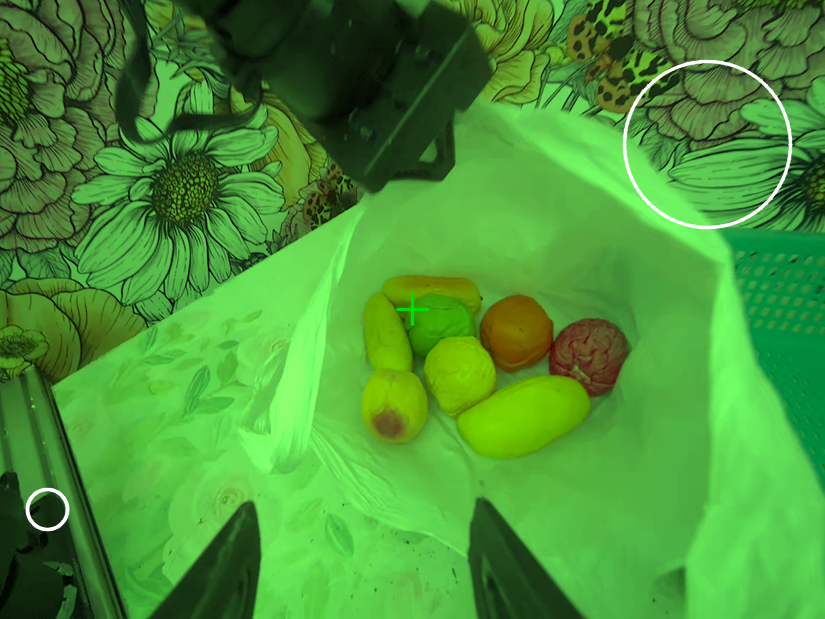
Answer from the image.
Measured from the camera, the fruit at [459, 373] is 0.340 metres away.
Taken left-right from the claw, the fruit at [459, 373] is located 0.092 metres right.
